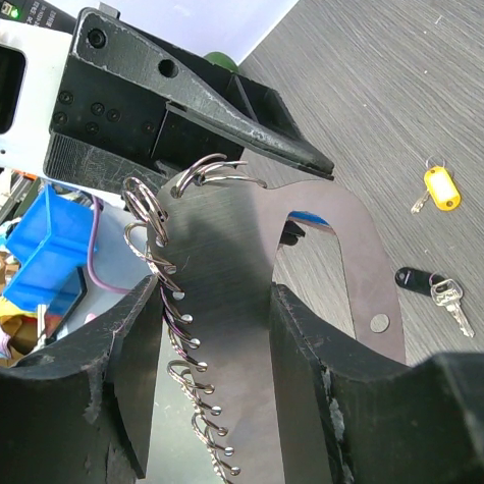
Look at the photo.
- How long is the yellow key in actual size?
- Roughly 1.8 inches.
